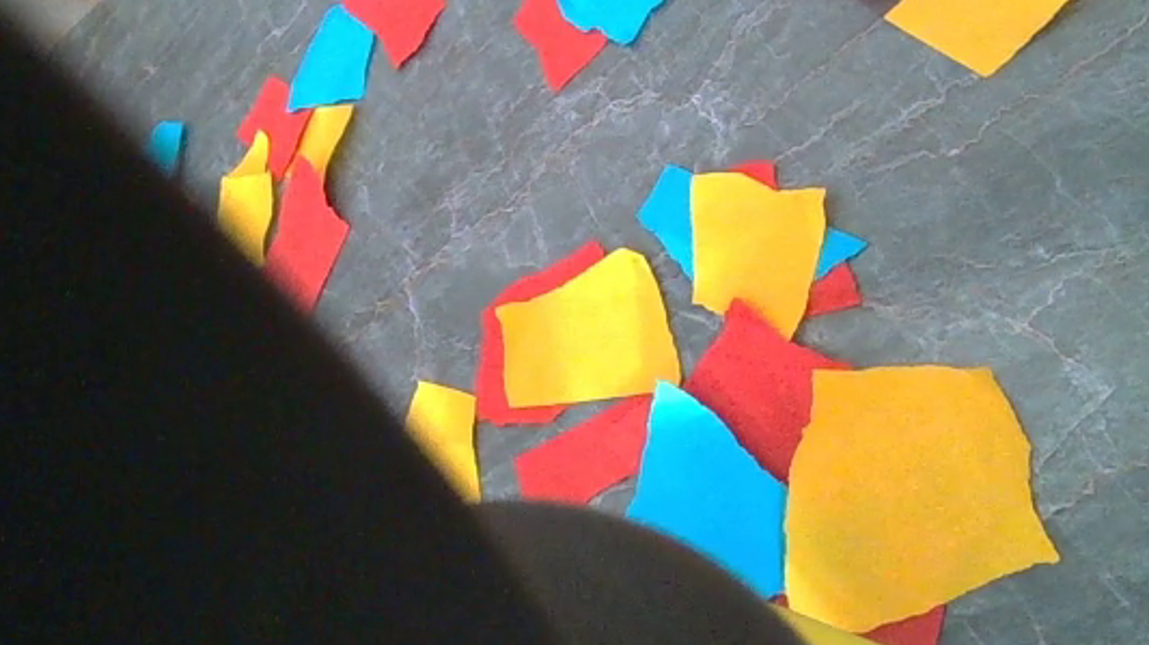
Would a ruler show the paper scraps at 587,333 as wider than 2cm?
a: No
b: Yes
=> b: Yes
So how far away from us is the paper scraps at 587,333 in this picture?
a: 29.5cm
b: 14.2cm
=> a: 29.5cm
